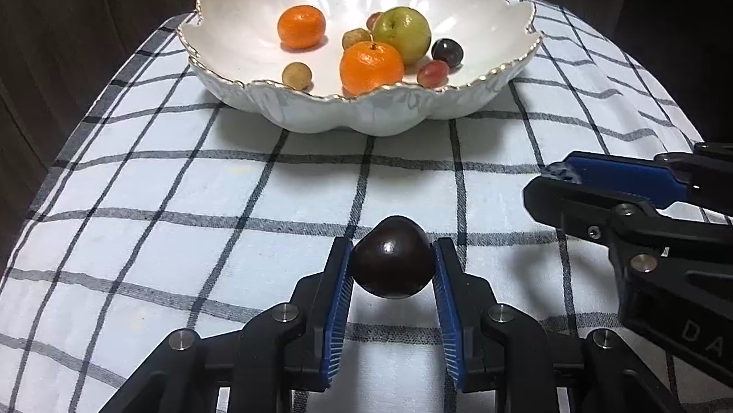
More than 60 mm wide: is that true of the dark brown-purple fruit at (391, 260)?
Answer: Nope
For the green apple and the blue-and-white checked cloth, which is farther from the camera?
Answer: green apple
